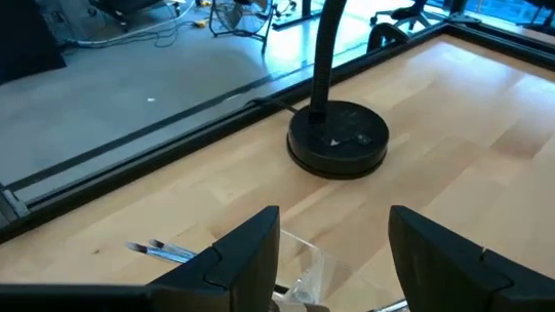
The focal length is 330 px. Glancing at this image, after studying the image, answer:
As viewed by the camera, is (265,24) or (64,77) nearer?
(64,77)

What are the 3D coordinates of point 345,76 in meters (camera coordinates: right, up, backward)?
(0.114, 0.133, -0.555)

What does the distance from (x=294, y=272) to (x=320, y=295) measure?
0.031 metres

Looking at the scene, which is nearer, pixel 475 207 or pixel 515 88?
pixel 475 207

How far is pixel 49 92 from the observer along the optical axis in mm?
2130

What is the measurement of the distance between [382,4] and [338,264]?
3496 mm

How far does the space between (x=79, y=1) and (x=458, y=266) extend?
3522mm

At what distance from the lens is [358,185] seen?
38.1cm

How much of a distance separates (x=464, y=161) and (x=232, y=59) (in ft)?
7.431

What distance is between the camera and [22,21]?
7.145ft

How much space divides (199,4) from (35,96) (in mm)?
1731

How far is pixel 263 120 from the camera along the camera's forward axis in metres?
0.472

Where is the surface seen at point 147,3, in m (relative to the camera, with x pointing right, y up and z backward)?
(-1.076, 1.262, -2.831)

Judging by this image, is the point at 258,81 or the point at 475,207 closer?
the point at 475,207

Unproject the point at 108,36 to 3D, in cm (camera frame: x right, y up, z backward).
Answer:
(-135.4, 95.8, -274.9)

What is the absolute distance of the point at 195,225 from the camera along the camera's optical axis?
1.116 ft

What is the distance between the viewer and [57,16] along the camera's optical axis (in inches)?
100.64

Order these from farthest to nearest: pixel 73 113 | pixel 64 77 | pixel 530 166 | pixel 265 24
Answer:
1. pixel 265 24
2. pixel 64 77
3. pixel 73 113
4. pixel 530 166

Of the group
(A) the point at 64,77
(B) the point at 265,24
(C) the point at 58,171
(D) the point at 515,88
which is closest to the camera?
(D) the point at 515,88

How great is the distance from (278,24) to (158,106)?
4.607 ft

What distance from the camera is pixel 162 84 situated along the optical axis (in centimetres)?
221.0

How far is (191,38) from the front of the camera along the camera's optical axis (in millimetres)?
2753

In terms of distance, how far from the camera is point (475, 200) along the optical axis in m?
0.362
